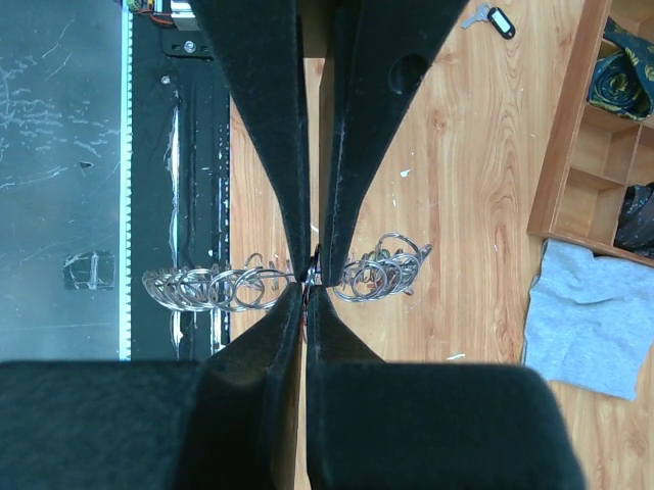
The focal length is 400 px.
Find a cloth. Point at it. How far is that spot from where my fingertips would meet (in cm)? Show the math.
Where the fingertips would meet: pixel (306, 294), depth ≈ 14.9 cm
Cloth: pixel (589, 334), depth ≈ 52.8 cm
Forward = object depth − fingertip depth = 52.8 − 14.9 = 37.9 cm
Right of the fingertips ≈ 36.2 cm
Down from the fingertips ≈ 10.4 cm
Distance = √(forward² + right² + down²) = √(37.9² + 36.2² + 10.4²) = 53.4 cm
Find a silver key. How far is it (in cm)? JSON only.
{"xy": [480, 15], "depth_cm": 54.0}
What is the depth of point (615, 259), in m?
0.514
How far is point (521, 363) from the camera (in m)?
0.531
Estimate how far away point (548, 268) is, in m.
0.528
